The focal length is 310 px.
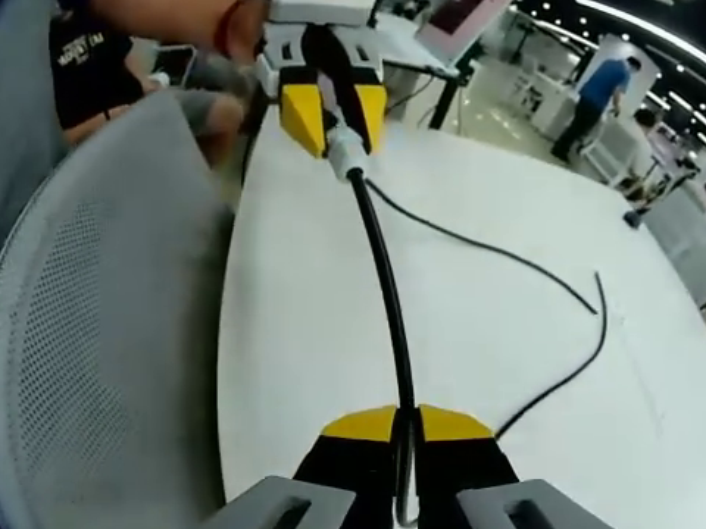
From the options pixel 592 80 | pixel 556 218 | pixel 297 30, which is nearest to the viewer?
pixel 297 30

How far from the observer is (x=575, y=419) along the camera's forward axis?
269mm

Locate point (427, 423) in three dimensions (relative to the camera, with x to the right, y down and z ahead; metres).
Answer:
(0.022, 0.052, 0.089)

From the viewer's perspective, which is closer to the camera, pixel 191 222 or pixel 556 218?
pixel 191 222

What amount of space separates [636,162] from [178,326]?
3.10 metres

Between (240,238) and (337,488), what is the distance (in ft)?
1.05

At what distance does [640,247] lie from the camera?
61.2 centimetres

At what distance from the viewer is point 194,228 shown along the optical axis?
302mm

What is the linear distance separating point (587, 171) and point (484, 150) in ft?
9.16

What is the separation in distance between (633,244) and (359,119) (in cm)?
87.7

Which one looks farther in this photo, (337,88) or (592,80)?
(592,80)

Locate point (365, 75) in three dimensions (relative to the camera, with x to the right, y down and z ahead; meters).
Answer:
(0.004, -0.124, 0.179)

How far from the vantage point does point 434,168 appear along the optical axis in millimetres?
534

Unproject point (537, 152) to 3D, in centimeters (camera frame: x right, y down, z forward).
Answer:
(207.9, -130.5, 295.0)

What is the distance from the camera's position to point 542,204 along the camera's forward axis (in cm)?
56.0

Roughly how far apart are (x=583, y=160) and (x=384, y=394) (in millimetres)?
3428

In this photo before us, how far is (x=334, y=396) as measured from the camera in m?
0.26

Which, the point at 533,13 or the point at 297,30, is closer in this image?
the point at 297,30

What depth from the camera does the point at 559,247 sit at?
47.8cm

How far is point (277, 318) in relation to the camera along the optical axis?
0.29m

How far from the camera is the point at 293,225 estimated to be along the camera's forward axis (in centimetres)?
37.0

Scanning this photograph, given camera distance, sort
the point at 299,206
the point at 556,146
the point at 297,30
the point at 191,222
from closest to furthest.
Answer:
the point at 297,30
the point at 191,222
the point at 299,206
the point at 556,146

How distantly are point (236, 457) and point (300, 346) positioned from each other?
12.0 centimetres
